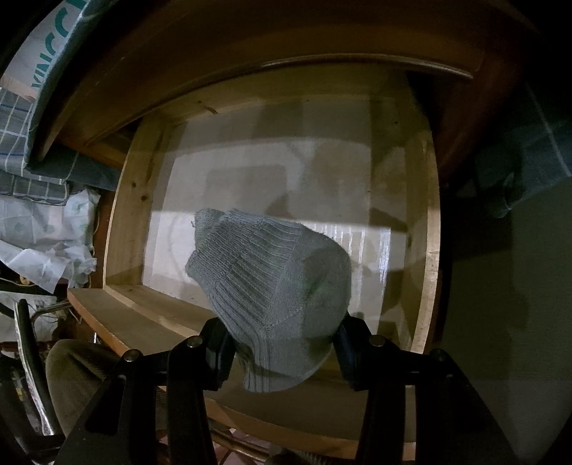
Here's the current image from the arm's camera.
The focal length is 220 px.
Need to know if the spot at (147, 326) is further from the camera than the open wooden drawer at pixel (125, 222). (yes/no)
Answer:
no
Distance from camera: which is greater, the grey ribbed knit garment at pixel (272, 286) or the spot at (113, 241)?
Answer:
the spot at (113, 241)
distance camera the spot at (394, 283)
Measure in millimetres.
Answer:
183mm
